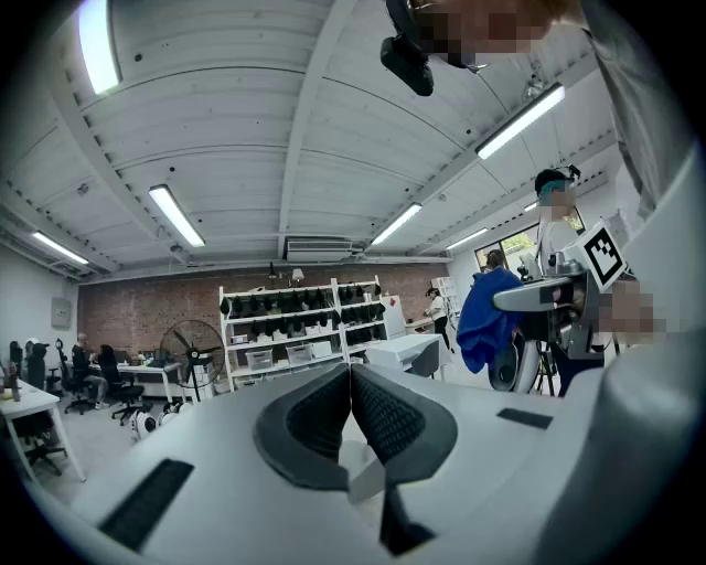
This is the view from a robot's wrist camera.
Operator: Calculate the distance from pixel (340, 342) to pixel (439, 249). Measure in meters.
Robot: 4.43
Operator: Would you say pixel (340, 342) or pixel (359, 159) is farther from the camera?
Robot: pixel (340, 342)
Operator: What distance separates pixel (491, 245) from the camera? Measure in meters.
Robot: 4.55
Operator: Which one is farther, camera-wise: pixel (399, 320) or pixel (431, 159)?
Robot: pixel (399, 320)
